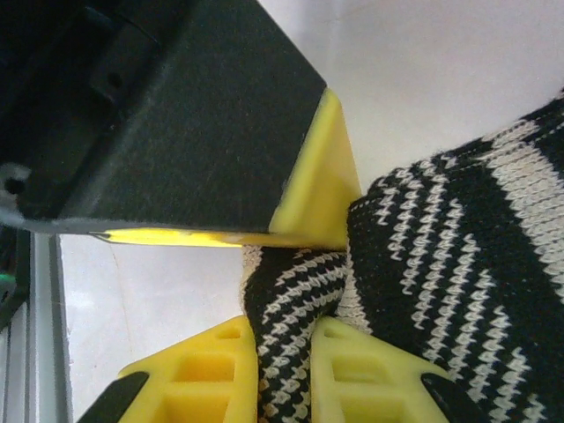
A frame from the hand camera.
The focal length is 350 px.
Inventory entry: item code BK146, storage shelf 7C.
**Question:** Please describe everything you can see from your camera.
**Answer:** Two yellow gripper fingers at the bottom of the view are closed around part of a black and off-white knitted fabric item, with more of the fabric spreading out to the right. A dark block-shaped part with yellow edges juts in from the upper left. Behind them is a plain, pale surface, with a grey strip along the left side.

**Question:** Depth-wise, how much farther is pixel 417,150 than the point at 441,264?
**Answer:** 0.028 meters

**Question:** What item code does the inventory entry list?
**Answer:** The inventory entry lists item code BK146.

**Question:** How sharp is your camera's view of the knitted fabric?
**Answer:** It is fairly clear, with individual stitches visible, though the image is slightly soft.

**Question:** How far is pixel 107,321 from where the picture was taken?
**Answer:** 0.180 meters

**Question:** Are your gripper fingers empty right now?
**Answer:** No, they're holding fabric.

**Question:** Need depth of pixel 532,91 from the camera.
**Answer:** 0.087 meters

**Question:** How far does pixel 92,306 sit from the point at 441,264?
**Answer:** 0.190 meters

